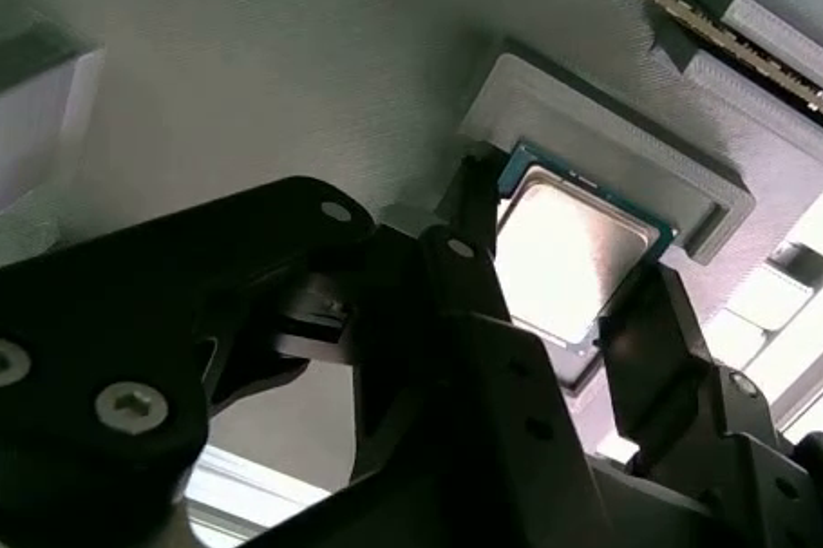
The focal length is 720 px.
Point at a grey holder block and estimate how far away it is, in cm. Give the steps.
Location: (523, 102)
Endpoints: (483, 86), (739, 224)
Size in pixels = √((739 - 483)² + (224 - 86)²) = 291 px
Physical size ≈ 5.8 cm
Depth = focal length · physical size / size in pixels = 720 · 5.8 / 291 = 14.4 cm
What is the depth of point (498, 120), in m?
0.135
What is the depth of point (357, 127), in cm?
14.7
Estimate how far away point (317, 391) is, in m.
0.186
